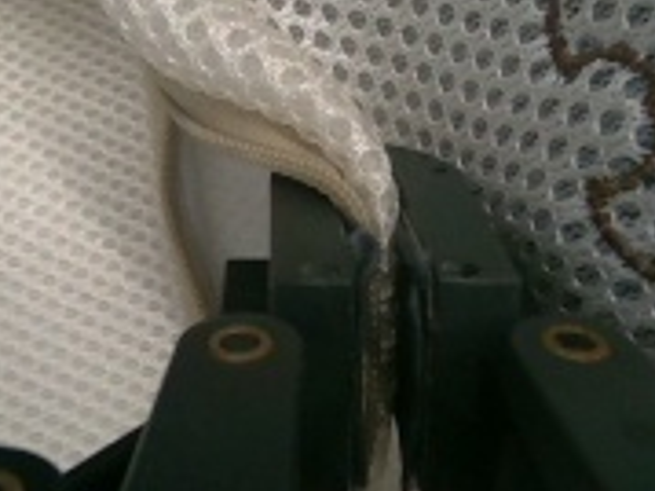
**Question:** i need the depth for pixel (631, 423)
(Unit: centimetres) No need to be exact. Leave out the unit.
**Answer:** 6

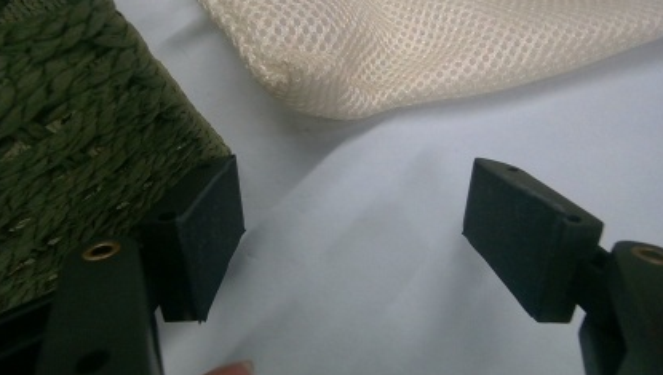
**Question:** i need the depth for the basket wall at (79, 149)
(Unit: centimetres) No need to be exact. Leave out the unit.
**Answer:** 8

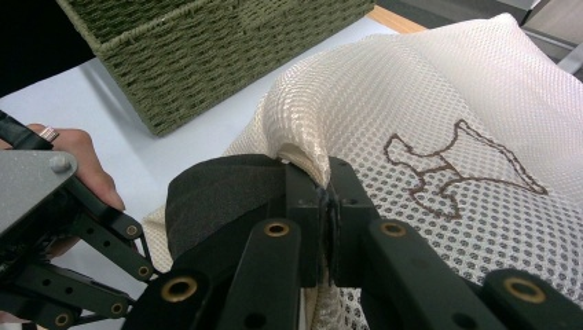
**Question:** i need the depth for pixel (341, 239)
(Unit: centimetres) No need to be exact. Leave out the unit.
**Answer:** 8

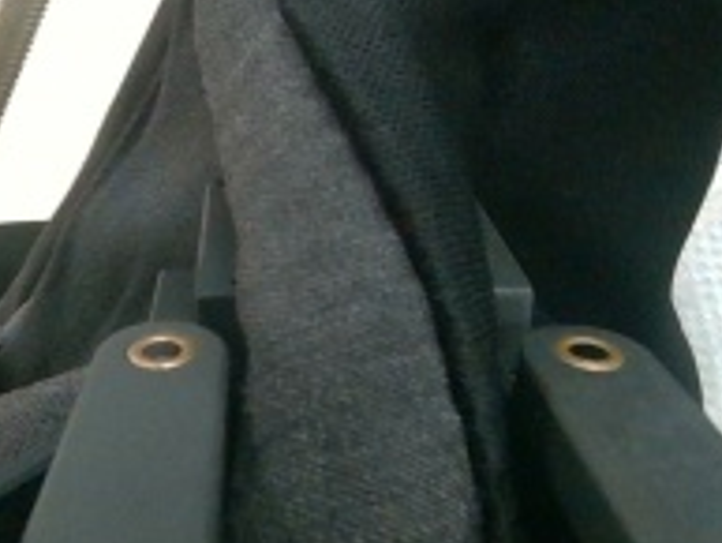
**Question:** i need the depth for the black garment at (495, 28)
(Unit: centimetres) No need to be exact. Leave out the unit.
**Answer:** 11

